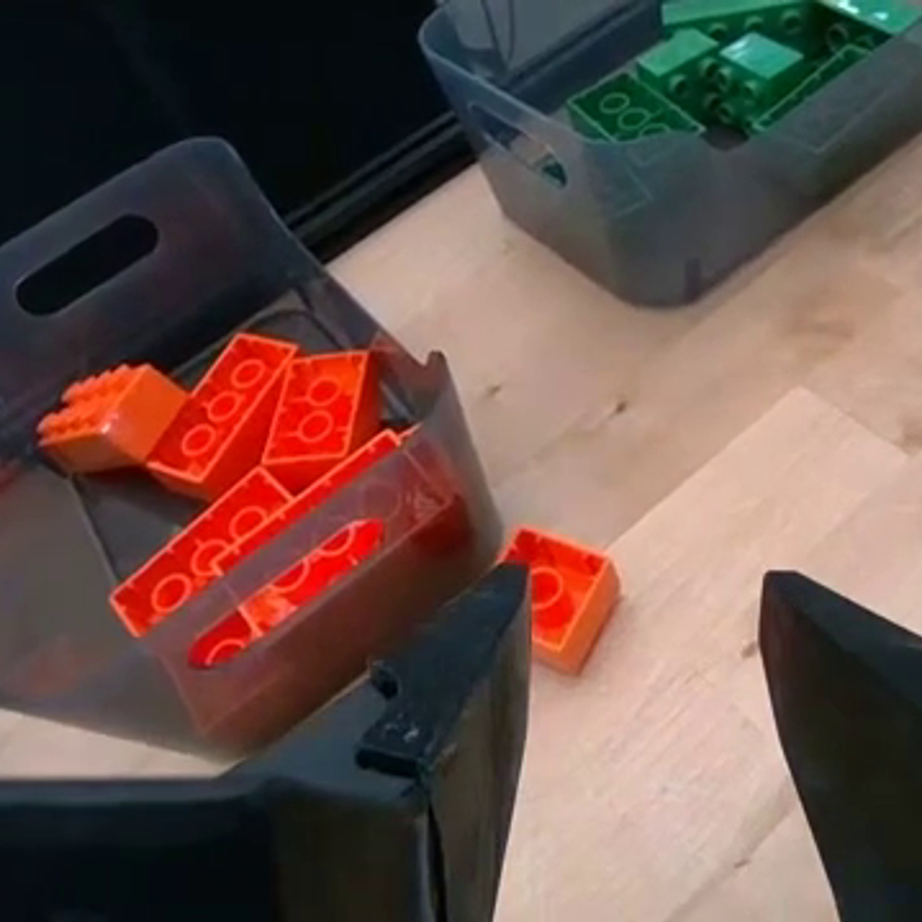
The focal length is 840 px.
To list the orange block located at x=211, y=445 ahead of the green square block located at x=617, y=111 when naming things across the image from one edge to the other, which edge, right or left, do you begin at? left
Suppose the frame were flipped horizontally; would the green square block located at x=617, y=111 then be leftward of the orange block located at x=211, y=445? yes
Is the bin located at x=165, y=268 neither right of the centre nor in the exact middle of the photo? yes
